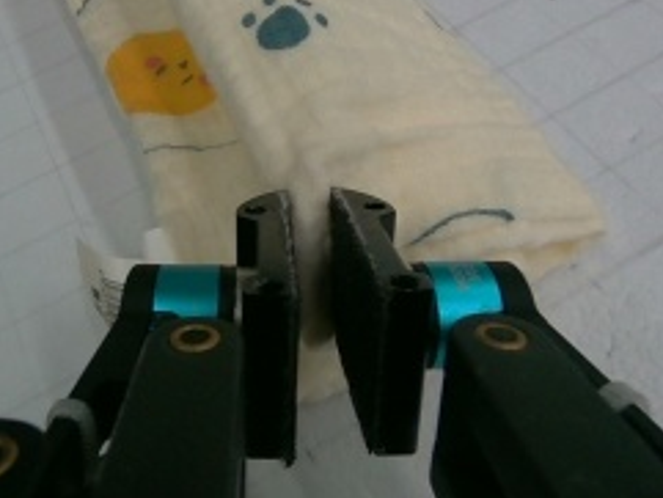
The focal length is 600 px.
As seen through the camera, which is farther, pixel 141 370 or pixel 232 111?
pixel 232 111

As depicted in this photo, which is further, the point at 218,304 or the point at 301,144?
the point at 301,144

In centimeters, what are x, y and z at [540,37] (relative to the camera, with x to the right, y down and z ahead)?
(5.7, -5.9, 17.3)

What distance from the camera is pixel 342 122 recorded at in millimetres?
125

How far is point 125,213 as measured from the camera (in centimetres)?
14.9

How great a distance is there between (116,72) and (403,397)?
0.440 ft

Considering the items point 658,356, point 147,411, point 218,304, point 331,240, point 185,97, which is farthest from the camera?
point 185,97

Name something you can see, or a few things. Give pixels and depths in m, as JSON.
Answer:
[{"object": "cloth", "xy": [381, 97], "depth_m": 0.130}]

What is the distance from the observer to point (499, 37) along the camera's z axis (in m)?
0.174

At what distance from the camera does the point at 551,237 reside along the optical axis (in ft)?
0.408

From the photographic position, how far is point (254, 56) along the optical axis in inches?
5.38

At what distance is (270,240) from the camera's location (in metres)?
0.086

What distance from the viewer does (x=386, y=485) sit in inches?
4.67

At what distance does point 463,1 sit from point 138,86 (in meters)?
0.099

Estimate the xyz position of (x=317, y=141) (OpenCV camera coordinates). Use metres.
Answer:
(-0.003, -0.022, 0.122)

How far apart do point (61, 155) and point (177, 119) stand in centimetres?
3.4

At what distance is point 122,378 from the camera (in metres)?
0.070

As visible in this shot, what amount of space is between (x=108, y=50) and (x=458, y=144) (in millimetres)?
109
